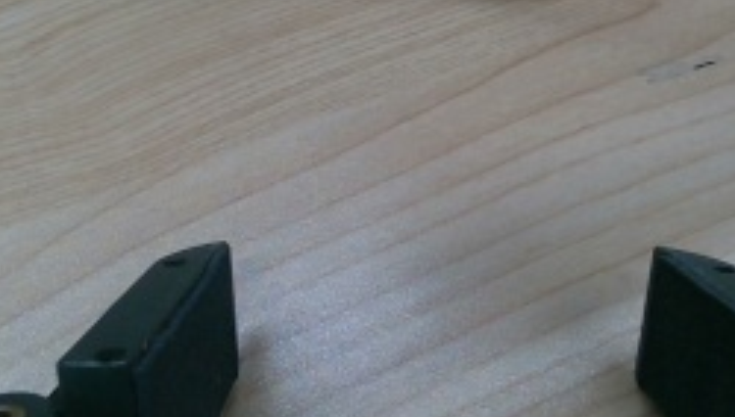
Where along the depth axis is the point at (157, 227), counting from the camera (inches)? 4.8 in.
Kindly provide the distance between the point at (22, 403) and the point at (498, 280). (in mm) 78 mm.
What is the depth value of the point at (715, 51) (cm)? 14.5 cm.
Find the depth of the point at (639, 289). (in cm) 11.3 cm.
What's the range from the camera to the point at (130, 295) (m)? 0.078 m.
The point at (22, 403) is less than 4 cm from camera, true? No.
